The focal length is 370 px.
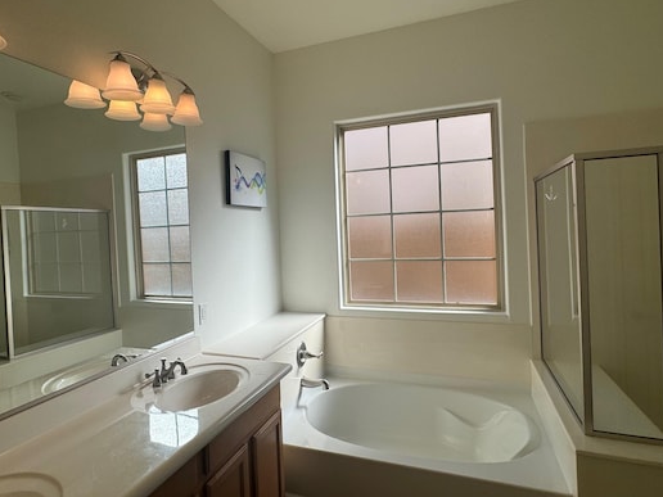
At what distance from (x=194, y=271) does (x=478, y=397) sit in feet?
6.25

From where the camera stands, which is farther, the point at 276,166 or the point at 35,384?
the point at 276,166

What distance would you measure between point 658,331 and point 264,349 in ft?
6.95

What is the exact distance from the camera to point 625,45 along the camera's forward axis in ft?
7.31

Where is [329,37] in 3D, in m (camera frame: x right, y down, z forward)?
(-0.02, -1.55, 2.67)

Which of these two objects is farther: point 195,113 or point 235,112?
point 235,112

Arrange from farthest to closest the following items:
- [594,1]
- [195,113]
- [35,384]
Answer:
[594,1], [195,113], [35,384]

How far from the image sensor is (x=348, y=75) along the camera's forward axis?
2.71 m

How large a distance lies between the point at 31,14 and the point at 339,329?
2423 millimetres

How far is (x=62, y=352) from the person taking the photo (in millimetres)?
1294

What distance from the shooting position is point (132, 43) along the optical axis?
1588 mm

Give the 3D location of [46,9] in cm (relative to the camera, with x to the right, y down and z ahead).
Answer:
(-102, -86, 123)

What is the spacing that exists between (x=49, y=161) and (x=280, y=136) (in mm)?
1830

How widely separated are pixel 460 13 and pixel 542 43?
546 mm

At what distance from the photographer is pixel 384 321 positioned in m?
2.75

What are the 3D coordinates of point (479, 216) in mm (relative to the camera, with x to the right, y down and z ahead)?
(1007, -228, 2627)

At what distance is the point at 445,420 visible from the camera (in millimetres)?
2513

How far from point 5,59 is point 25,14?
0.63ft

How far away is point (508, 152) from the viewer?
7.98ft

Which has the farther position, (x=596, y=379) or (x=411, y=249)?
(x=411, y=249)

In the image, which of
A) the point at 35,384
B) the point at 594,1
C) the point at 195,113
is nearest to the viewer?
the point at 35,384

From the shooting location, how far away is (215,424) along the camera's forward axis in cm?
123

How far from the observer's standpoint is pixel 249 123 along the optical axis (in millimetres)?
2503
